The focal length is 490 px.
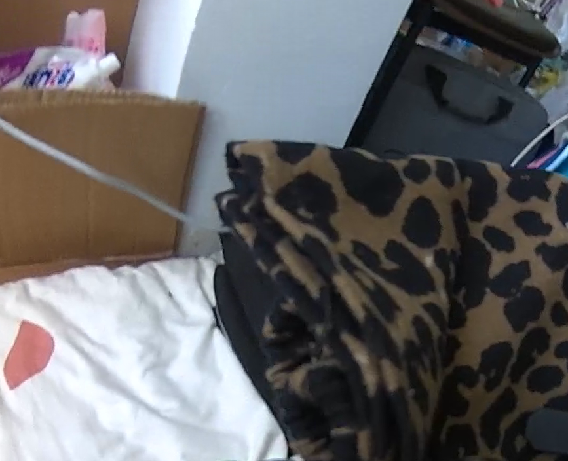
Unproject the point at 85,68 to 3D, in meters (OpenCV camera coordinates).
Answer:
(-0.225, -0.187, 0.493)

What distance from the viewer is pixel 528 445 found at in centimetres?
16.4

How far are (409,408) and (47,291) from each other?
19.83 inches

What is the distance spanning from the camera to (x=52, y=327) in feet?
1.533

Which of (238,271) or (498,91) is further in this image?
(498,91)

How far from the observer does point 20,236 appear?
0.511 metres

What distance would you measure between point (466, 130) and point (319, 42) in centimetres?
44.2

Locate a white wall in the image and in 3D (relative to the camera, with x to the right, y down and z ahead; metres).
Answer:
(300,10), at (0.008, -0.238, 0.489)

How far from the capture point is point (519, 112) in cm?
84.2

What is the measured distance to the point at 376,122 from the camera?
84.2cm

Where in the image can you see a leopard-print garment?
[445,285]

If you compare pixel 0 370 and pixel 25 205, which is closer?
pixel 0 370

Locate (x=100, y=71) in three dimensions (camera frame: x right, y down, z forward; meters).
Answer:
(-0.208, -0.183, 0.499)

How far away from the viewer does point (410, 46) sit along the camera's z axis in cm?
71.8

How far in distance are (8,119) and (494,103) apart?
780mm

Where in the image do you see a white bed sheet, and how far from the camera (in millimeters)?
(85, 364), 448 millimeters

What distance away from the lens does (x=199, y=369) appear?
18.85 inches

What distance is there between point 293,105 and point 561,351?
0.456 metres

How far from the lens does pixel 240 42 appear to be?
0.489m

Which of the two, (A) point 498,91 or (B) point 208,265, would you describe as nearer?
(B) point 208,265
